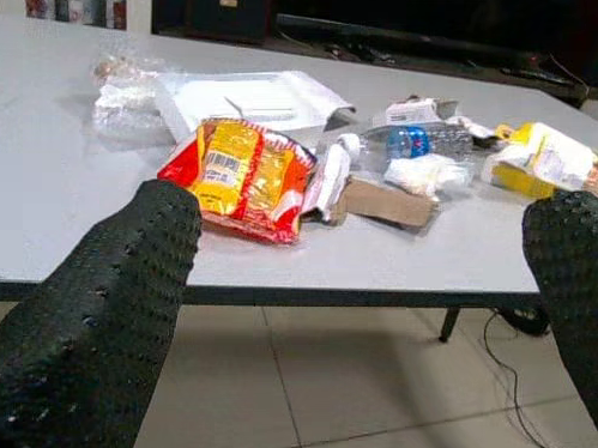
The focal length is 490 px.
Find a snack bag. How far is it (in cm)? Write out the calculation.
Position in the image: (240, 174)
Opposite edges: (177, 152), (305, 200)
Size in the image = sqrt((305 - 177)**2 + (200 - 152)**2) = 137 px
Actual size ~ 10.7 cm
Distance from the camera = focal length * actual size / size in the image = 490 * 10.7 / 137 = 38.3 cm
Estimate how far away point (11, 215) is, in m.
0.34
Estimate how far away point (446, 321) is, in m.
1.27
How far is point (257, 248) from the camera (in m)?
0.35
